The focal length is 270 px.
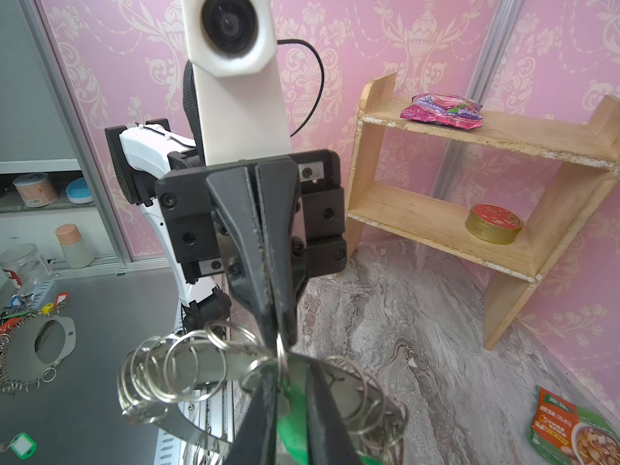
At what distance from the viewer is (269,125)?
0.142 metres

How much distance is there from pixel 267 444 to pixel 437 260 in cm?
93.2

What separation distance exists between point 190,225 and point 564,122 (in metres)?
0.722

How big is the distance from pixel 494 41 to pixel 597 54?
225mm

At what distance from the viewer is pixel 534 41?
0.653 meters

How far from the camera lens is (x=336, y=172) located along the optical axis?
6.46 inches

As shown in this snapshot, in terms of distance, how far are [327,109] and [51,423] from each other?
841 millimetres

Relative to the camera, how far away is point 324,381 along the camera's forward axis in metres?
0.085

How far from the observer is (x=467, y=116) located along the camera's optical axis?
0.478 m

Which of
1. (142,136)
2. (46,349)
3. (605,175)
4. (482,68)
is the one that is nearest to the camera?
(142,136)

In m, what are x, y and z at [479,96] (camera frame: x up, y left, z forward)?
(0.356, -0.468, 0.779)

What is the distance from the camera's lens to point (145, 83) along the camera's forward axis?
562 millimetres

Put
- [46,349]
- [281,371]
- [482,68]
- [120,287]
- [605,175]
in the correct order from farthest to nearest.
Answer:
[482,68] > [120,287] > [46,349] > [605,175] > [281,371]

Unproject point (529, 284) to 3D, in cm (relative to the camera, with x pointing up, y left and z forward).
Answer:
(-9.3, -41.5, 54.6)

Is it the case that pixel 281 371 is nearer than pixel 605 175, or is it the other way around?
pixel 281 371

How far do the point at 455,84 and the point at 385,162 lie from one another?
0.855ft

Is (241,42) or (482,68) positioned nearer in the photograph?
(241,42)

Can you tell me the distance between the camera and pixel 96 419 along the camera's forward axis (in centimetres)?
46.1

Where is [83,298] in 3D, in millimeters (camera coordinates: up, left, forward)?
(-160, 586, 650)

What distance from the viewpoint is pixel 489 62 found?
0.732 meters

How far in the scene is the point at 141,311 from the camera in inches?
25.24

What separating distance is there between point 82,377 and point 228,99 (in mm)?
659
